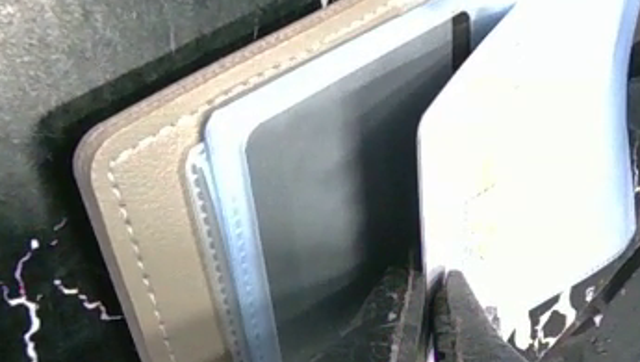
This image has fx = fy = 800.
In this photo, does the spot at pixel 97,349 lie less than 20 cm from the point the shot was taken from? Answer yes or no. Yes.
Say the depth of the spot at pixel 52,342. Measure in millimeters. 109
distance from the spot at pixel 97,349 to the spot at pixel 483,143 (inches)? 3.1
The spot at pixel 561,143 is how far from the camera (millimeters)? 177
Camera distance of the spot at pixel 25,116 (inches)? 3.8
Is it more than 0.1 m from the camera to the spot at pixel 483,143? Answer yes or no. Yes.
